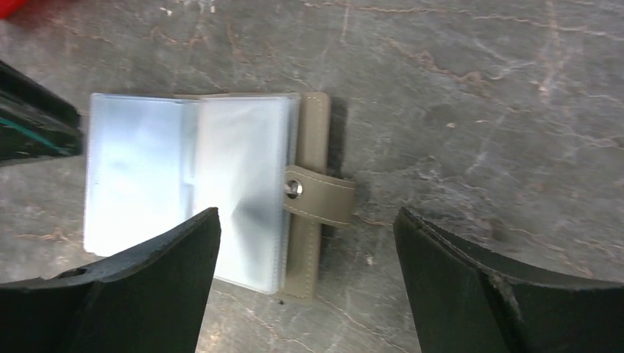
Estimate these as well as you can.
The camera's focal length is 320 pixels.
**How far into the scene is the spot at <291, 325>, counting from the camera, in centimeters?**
17.4 cm

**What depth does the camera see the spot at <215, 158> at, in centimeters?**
16.5 cm

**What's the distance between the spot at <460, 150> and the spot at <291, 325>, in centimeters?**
12.6 cm

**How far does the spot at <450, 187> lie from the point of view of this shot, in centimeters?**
14.6 cm

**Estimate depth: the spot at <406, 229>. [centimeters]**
13.1 cm

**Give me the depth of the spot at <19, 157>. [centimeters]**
13.8 cm

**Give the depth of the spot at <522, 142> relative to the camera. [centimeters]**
13.6 cm

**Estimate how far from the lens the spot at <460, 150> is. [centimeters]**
14.5 cm

